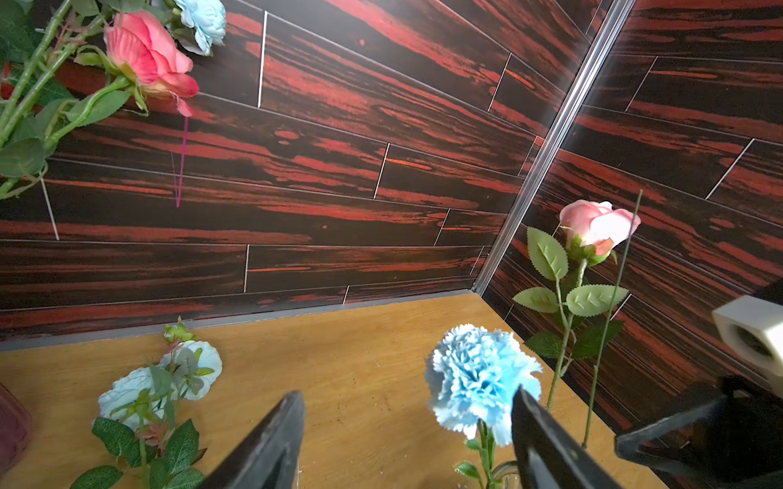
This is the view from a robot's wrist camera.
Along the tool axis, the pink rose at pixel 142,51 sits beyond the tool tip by 22.0 cm.
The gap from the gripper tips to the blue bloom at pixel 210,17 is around 38.3 cm.
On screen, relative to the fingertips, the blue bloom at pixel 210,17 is higher.
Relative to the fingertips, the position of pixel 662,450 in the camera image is lower.
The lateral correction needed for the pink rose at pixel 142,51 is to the left.
